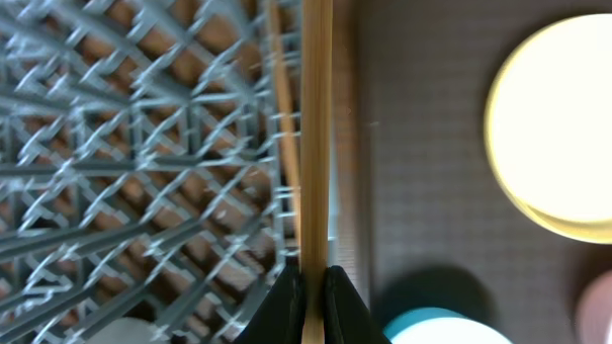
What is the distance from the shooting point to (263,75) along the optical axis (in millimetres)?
276

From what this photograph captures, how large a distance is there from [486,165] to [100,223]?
13.46 inches

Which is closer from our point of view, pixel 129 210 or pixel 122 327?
pixel 122 327

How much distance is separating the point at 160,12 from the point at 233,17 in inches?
2.40

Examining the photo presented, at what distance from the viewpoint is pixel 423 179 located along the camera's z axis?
0.28 metres

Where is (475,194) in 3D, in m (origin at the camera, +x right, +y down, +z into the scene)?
(0.148, 0.020, 0.284)

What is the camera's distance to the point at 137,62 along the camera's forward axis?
0.913 feet

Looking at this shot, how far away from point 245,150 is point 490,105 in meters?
0.21

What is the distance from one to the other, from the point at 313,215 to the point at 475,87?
0.843 feet

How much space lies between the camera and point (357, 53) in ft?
0.93

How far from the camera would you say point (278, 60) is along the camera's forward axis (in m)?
0.28

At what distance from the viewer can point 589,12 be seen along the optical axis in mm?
277

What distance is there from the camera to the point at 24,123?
0.928 feet

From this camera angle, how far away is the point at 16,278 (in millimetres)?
282

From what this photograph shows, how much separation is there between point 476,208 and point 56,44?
1.266ft

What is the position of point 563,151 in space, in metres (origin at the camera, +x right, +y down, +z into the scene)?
(0.223, -0.018, 0.279)

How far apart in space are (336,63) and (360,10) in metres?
0.05

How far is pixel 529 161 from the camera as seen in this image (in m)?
0.28

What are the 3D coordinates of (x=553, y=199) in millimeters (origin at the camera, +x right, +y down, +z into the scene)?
(214, 24, 280)
